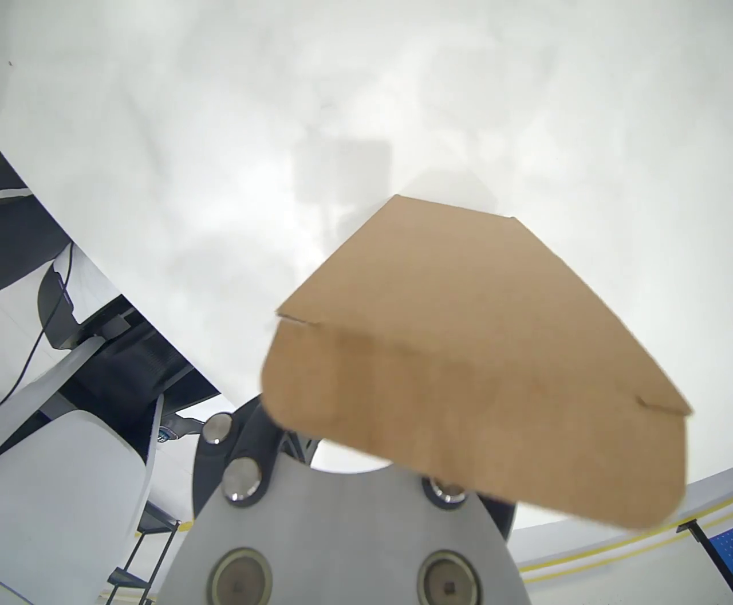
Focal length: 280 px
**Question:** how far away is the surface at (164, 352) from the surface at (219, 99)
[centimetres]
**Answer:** ~63.7 cm

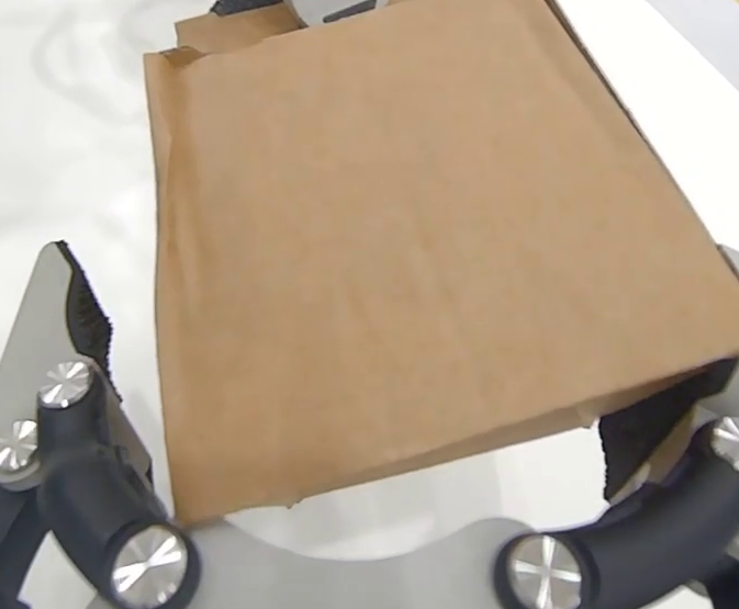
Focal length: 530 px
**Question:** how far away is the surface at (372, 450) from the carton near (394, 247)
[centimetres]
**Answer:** ~2.7 cm

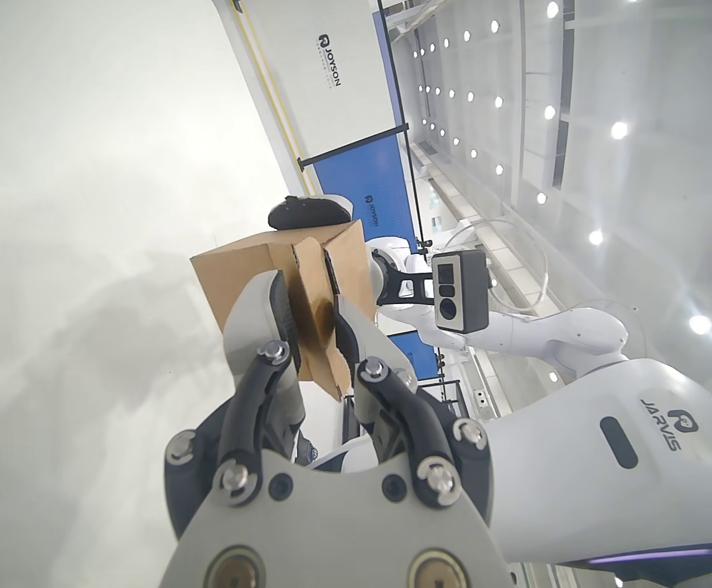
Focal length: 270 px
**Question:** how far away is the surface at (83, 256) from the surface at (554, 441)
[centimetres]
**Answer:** ~58.7 cm

